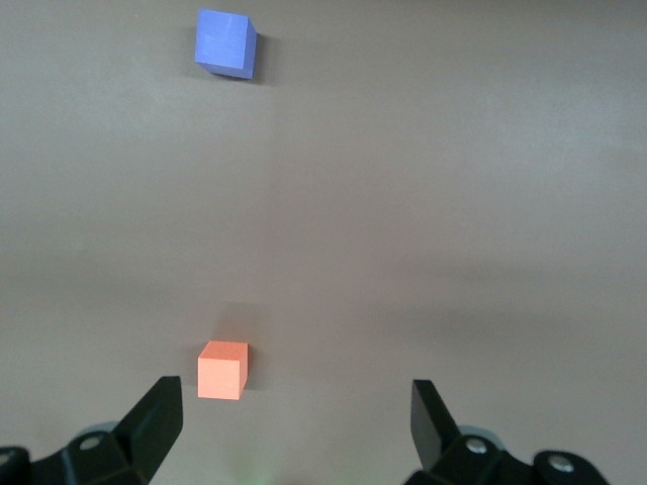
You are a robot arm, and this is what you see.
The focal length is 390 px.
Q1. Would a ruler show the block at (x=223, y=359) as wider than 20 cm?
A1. no

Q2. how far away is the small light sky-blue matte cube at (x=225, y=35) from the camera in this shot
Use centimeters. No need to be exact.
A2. 47 cm

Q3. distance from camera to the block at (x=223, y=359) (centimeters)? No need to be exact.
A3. 56 cm

